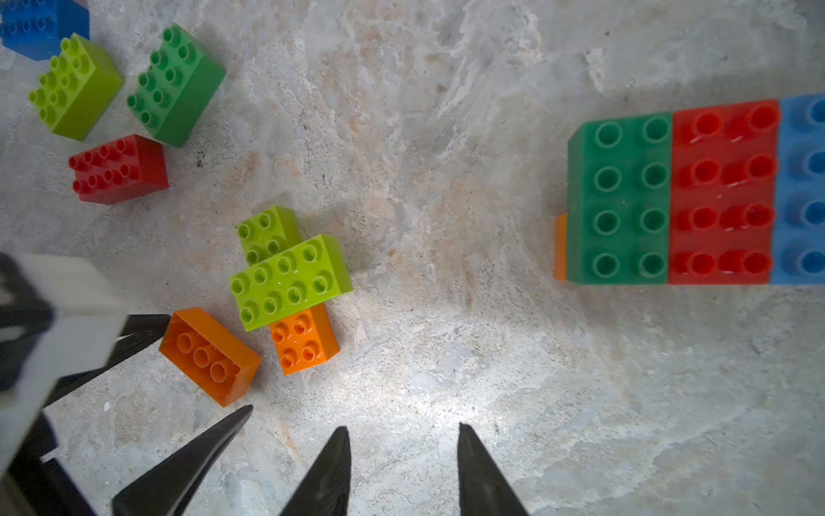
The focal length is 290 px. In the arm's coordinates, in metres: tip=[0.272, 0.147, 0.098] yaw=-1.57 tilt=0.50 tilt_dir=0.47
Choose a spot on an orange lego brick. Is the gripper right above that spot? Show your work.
Orange lego brick: at (199, 345)
Where the gripper would land: (437, 356)
Error right in the image ≈ -0.154 m
Error up in the image ≈ 0.003 m
Image right, in the arm's axes = (cos(yaw), sin(yaw)) = (cos(-1.57), sin(-1.57)) = (0.001, -1.000)
Image up, in the arm's axes = (-sin(yaw), cos(yaw)) = (1.000, 0.001)
Move = error right × image right + error up × image up = -0.154 × (0.001, -1.000) + 0.003 × (1.000, 0.001) = (0.003, 0.154) m
New position = tip + move = (0.272, 0.147) + (0.003, 0.154) = (0.275, 0.301) m
Length of the move = √(0.003² + 0.154²) = 0.154 m
Lined up (within 0.02 m)? 0.154 ≥ 0.02, so no
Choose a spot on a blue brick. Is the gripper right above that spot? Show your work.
Blue brick: at (58, 18)
Where the gripper would land: (437, 356)
Error right in the image ≈ -0.291 m
Error up in the image ≈ 0.230 m
Image right, in the arm's axes = (cos(yaw), sin(yaw)) = (cos(-1.57), sin(-1.57)) = (0.001, -1.000)
Image up, in the arm's axes = (-sin(yaw), cos(yaw)) = (1.000, 0.001)
Move = error right × image right + error up × image up = -0.291 × (0.001, -1.000) + 0.230 × (1.000, 0.001) = (0.230, 0.291) m
New position = tip + move = (0.272, 0.147) + (0.230, 0.291) = (0.502, 0.438) m
Length of the move = √(0.230² + 0.291²) = 0.371 m
Lined up (within 0.02 m)? 0.371 ≥ 0.02, so no
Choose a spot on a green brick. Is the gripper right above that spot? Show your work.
Green brick: at (617, 151)
Where the gripper would land: (437, 356)
Error right in the image ≈ 0.078 m
Error up in the image ≈ 0.096 m
Image right, in the arm's axes = (cos(yaw), sin(yaw)) = (cos(-1.57), sin(-1.57)) = (0.001, -1.000)
Image up, in the arm's axes = (-sin(yaw), cos(yaw)) = (1.000, 0.001)
Move = error right × image right + error up × image up = 0.078 × (0.001, -1.000) + 0.096 × (1.000, 0.001) = (0.096, -0.078) m
New position = tip + move = (0.272, 0.147) + (0.096, -0.078) = (0.368, 0.069) m
Length of the move = √(0.096² + (-0.078)²) = 0.124 m
Lined up (within 0.02 m)? 0.124 ≥ 0.02, so no
